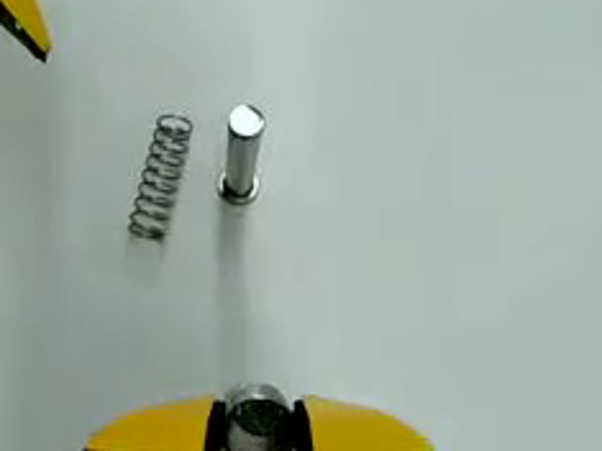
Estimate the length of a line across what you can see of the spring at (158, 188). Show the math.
Physical size ≈ 5.3 cm
Opposite edges: (145, 236), (178, 115)
Size in pixels = √((178 − 145)² + (236 − 115)²) = 125 px
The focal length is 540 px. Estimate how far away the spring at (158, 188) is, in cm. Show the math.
Distance from the camera = focal length × physical size / size in pixels = 540 × 5.3 / 125 = 22.9 cm
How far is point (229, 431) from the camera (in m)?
0.112
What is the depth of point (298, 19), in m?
0.269
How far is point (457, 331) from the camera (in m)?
0.206
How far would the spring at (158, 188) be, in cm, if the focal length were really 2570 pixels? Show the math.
Distance from the camera = focal length × physical size / size in pixels = 2570 × 5.3 / 125 = 109.0 cm
